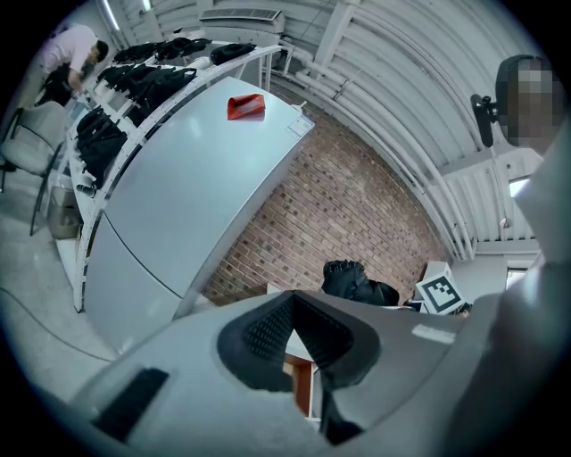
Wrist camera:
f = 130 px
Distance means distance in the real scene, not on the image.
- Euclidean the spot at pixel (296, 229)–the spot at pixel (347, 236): 47.1 cm
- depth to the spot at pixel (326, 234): 111.2 cm
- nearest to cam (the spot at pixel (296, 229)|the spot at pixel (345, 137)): the spot at pixel (296, 229)
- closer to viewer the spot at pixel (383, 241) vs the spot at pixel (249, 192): the spot at pixel (249, 192)
